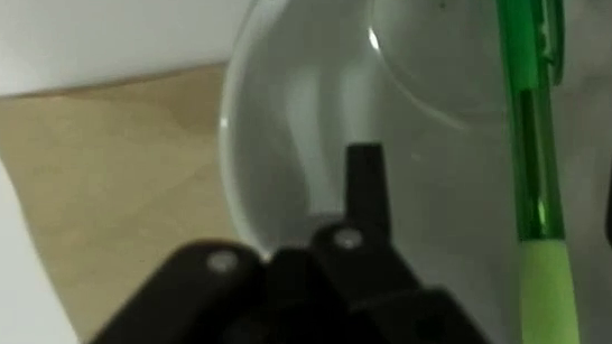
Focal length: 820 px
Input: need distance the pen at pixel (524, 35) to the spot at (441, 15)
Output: Roughly 4.2 centimeters
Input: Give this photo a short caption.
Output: Gripper above a white dish beside a green pen
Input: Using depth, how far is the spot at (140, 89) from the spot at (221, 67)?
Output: Roughly 2.4 centimeters
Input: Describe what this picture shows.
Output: A black gripper is held over a white round dish, with a green pen on the right and a brown surface on the left.
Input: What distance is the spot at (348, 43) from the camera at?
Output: Roughly 20.6 centimeters
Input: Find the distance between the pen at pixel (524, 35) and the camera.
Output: Roughly 16.9 centimeters
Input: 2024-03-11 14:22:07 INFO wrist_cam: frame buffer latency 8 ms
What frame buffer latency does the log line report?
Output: 8 ms
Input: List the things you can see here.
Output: green pen, white round dish, black gripper, brown surface
